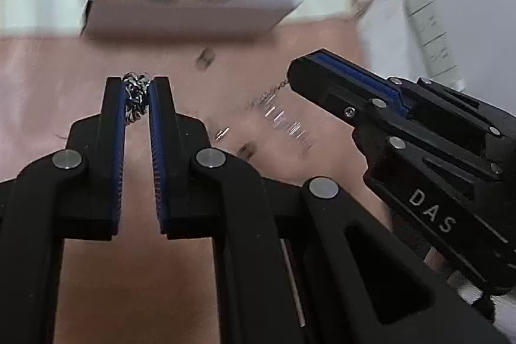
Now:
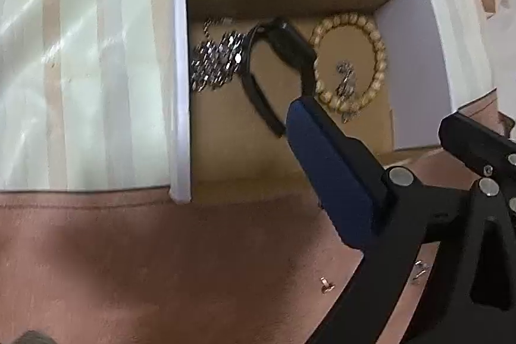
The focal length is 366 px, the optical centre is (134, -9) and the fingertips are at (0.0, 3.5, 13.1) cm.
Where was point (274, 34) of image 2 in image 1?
out of view
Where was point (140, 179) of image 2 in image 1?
[59, 22]
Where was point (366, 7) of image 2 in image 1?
out of view
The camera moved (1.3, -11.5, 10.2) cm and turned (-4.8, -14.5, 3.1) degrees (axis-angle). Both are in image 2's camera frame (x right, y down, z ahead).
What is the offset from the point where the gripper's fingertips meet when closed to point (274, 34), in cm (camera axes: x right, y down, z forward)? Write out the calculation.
In image 1: out of view, so can't triangulate
Estimated depth: about 22.6 cm
Right of the camera: about 9.2 cm
Down from the camera: about 2.8 cm
From the fingertips = (right, down, depth) - fingertips = (9.2, 2.8, 22.6) - (0.0, 3.5, 13.1) = (9.2, -0.7, 9.5) cm
Between the fingers? no
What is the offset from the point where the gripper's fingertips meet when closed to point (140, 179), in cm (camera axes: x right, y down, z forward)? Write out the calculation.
In image 1: (59, 22)
Lens distortion: too large to triangulate
Estimated depth: about 21.0 cm
Right of the camera: about 0.4 cm
Down from the camera: about 11.9 cm
From the fingertips = (right, down, depth) - fingertips = (0.4, 11.9, 21.0) - (0.0, 3.5, 13.1) = (0.4, 8.4, 7.9) cm
Between the fingers? no
